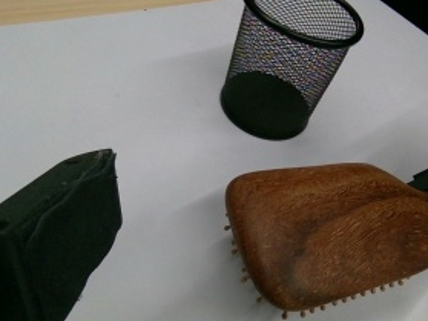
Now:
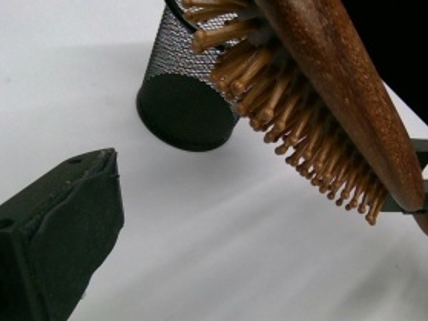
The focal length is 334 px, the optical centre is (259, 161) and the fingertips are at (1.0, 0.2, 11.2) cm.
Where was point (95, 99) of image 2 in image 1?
[186, 102]
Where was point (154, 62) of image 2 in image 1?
[234, 63]
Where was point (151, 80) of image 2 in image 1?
[231, 80]
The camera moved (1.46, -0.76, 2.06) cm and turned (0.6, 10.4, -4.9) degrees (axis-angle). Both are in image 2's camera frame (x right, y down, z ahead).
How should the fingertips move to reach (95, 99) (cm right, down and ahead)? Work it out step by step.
Same point in image 1: (186, 102)
Lens distortion: small
With the camera's turn undone = (186, 102) rotated by (-0.6, -10.4, 4.9) degrees = (125, 93)
Shift in x = 125 − 95 = 30 px
Pixels from centre = 125 − 259 = -134 px
Depth = (focal length × move right − pixels from centre × move ahead) ÷ shift = (334 × 1.46 − (-134) × 2.06) ÷ 30 = (487.64 − (-276.04)) ÷ 30 = 763.68 ÷ 30 = 25.5 cm
Right of the camera = (x − centre x) × depth ÷ focal length = (95 − 259) × 25.5 ÷ 334 = -12.5 cm
Down from the camera = (y − centre y) × depth ÷ focal length = (99 − 161) × 25.5 ÷ 334 = -4.7 cm
From the fingertips = (right, down, depth) − fingertips = (-12.5, -4.7, 25.5) − (1.0, 0.2, 11.2) = (-13.5, -4.9, 14.3) cm
Between the fingers? no
